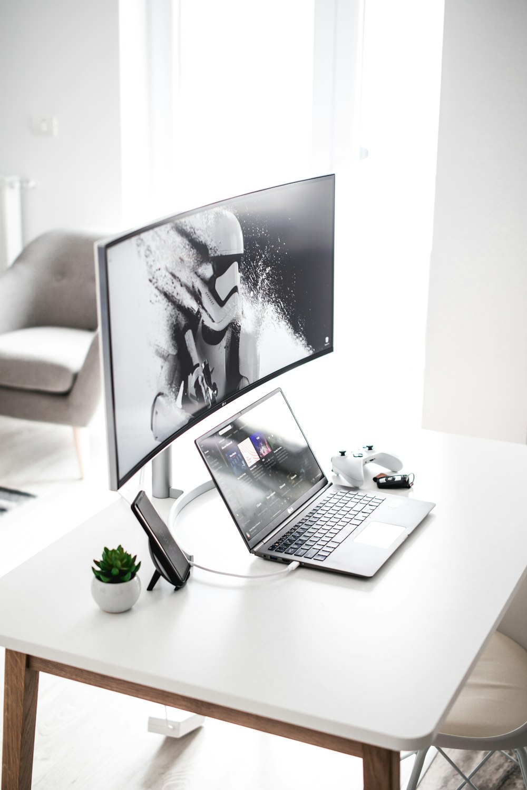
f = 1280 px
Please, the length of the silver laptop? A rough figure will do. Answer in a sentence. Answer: The overall length of the silver laptop works out to 0.4 metres.
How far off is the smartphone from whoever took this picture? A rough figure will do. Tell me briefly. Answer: The smartphone lies at roughly 1.9 metres from the camera.
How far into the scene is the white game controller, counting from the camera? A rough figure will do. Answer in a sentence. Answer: The white game controller appears at a camera distance of 2.3 metres.
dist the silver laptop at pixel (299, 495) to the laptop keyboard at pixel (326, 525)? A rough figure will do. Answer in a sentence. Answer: Measured in 3D, the distance from the silver laptop at pixel (299, 495) to the laptop keyboard at pixel (326, 525) is 0.1 metres.
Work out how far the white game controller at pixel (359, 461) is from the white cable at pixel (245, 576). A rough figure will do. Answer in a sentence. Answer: The white cable at pixel (245, 576) lies at a distance from the white game controller at pixel (359, 461) of about 0.4 metres.
